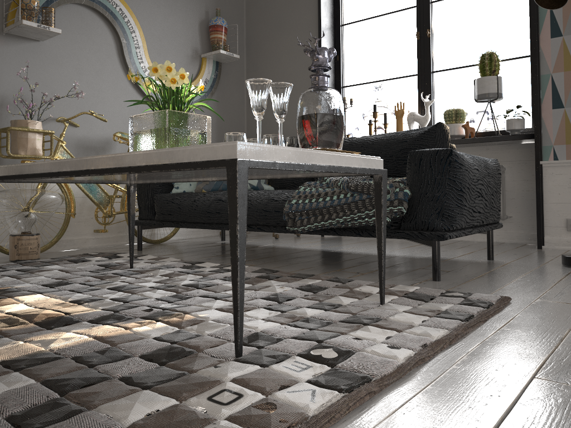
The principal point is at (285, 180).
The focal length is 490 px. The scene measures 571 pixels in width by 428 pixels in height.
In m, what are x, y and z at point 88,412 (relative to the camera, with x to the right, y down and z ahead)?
(-0.33, 0.38, 0.82)

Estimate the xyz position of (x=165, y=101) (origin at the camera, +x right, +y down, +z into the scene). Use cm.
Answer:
(-43, -28, 177)

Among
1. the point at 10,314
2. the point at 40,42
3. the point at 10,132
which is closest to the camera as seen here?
the point at 10,314

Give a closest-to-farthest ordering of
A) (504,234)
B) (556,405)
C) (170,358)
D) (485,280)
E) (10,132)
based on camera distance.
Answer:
(556,405)
(170,358)
(485,280)
(10,132)
(504,234)

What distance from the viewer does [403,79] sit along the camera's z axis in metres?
37.3

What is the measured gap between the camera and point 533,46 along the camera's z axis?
3408 mm

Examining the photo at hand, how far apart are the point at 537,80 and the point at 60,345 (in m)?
3.34

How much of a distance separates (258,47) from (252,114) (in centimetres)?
68

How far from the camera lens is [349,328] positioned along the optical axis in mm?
1335

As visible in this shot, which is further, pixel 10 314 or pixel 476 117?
pixel 476 117

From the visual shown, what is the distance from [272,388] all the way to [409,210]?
1503mm

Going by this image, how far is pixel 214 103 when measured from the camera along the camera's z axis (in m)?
4.78

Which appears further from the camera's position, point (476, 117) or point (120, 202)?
point (476, 117)

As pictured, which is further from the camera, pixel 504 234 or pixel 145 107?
pixel 145 107

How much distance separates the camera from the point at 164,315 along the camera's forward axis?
149 centimetres

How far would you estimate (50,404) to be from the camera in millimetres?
858

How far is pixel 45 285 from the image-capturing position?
2.06 meters

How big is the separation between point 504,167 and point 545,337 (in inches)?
106

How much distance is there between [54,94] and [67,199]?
2.57 feet

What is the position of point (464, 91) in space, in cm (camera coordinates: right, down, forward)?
(1249, -620, 3448)

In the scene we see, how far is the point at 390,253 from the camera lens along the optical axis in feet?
10.4

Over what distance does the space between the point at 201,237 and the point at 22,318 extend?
3.02 meters

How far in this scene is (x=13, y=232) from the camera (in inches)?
113
